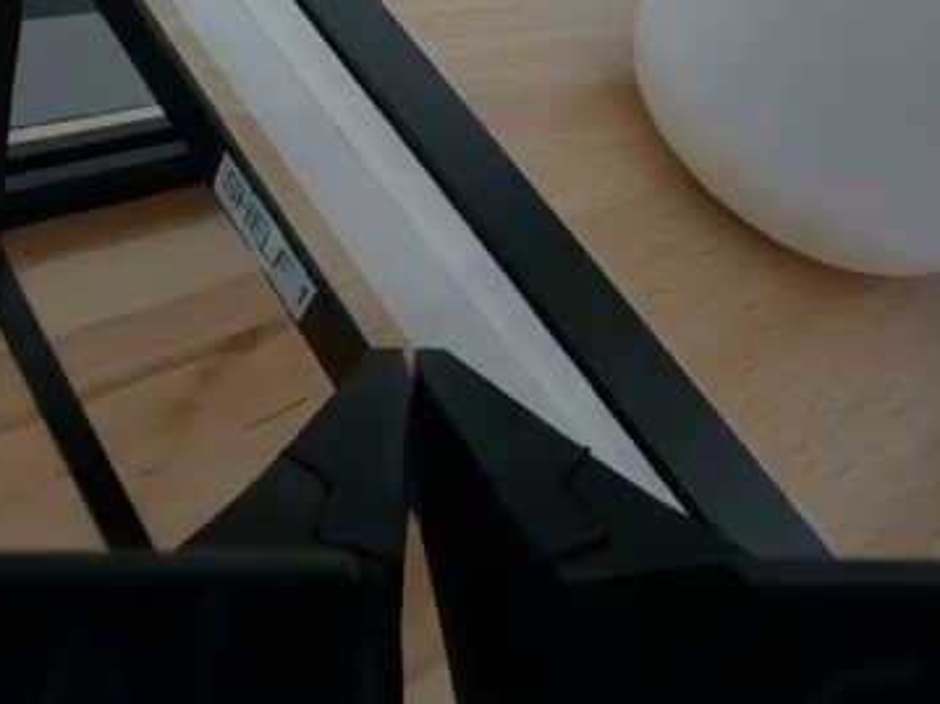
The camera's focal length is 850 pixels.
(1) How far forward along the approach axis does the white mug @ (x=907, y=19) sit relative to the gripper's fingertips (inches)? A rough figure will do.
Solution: The remaining forward travel before the fingers are even with the white mug @ (x=907, y=19) is 2 in.
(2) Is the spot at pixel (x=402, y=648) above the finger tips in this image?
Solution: No.
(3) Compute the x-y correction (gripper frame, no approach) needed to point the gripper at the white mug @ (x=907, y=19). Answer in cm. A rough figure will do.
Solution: The in-plane displacement from the gripper axis to the white mug @ (x=907, y=19) amounts to 8 cm right and 4 cm up.
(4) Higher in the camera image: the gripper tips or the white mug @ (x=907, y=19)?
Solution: In the camera image, the white mug @ (x=907, y=19) appears higher than the gripper tips.
